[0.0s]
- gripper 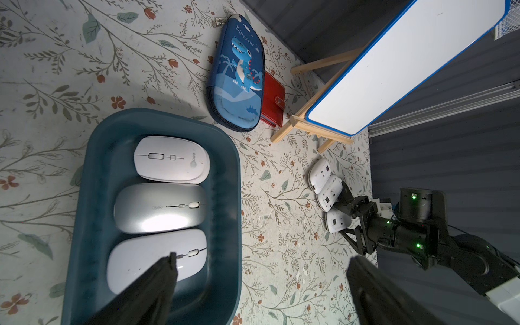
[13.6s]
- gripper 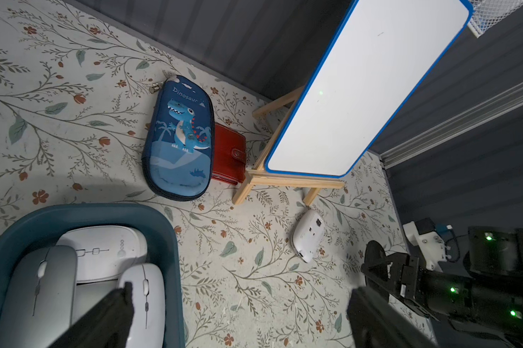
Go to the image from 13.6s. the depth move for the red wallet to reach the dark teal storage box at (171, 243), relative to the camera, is closer
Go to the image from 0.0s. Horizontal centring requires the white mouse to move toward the right.
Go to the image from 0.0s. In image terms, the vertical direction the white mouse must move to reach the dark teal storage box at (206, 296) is down.
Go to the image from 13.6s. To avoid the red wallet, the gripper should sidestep right.
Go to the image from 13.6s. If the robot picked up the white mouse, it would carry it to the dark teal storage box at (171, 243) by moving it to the left in the frame.
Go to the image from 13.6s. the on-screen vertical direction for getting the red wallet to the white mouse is down
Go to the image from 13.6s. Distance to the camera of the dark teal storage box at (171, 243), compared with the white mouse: closer.
